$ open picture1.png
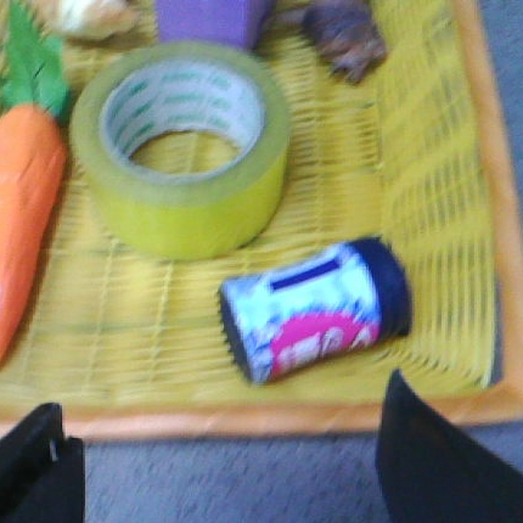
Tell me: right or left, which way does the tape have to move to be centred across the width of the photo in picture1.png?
right
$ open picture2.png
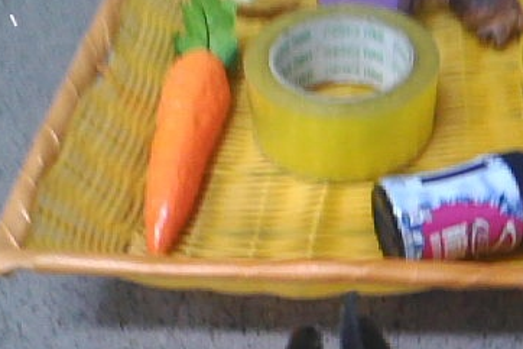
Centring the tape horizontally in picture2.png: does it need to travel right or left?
left
